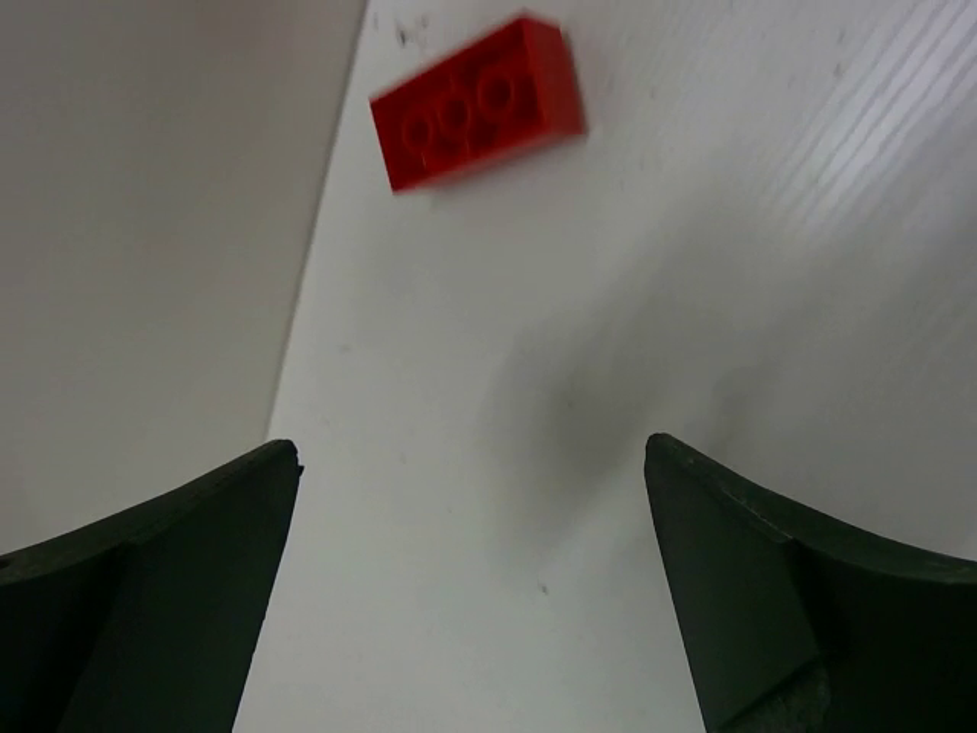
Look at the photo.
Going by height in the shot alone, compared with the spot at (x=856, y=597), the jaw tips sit higher.
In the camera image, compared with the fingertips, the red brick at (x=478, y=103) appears higher.
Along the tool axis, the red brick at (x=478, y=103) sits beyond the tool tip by 0.09 metres.
